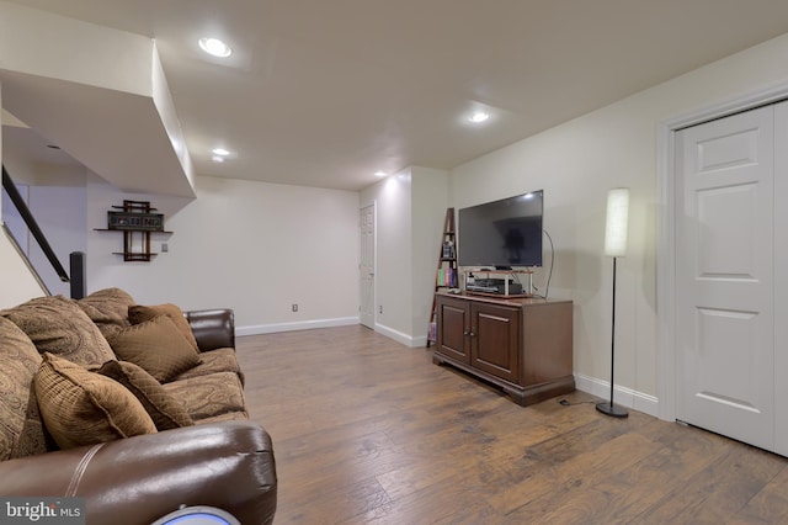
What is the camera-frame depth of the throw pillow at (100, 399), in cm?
79.8
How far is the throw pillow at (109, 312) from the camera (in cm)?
185.6
